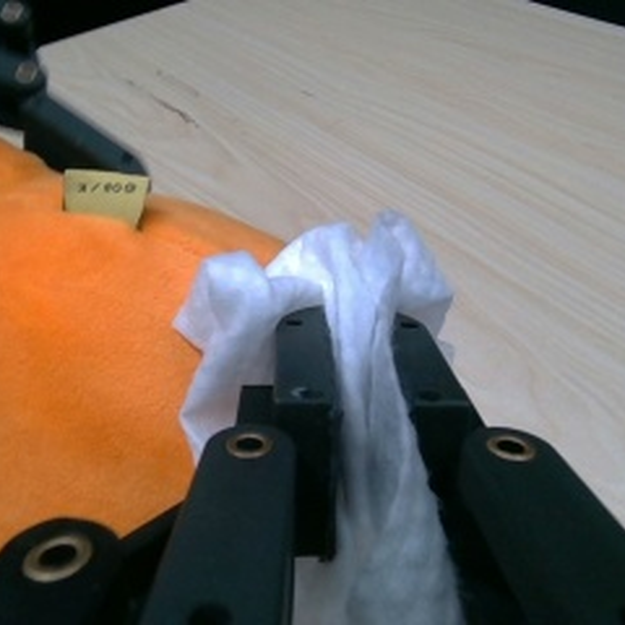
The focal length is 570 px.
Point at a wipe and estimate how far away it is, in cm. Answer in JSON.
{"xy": [350, 313], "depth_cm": 9.7}
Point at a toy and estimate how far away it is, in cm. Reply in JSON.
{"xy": [58, 378], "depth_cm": 9.3}
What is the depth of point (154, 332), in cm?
9.6
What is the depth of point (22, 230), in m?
0.121
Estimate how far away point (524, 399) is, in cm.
21.6
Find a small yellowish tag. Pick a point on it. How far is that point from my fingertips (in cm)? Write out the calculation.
Where the fingertips would meet: at (333, 345), depth ≈ 11.2 cm
Small yellowish tag: at (102, 199), depth ≈ 11.9 cm
Ahead = object depth - fingertip depth = 11.9 - 11.2 = 0.7 cm
Right of the fingertips ≈ -4.8 cm
Down from the fingertips ≈ -3.0 cm
Straight-line distance = √(ahead² + right² + down²) = √(0.7² + (-4.8)² + (-3.0)²) = 5.7 cm
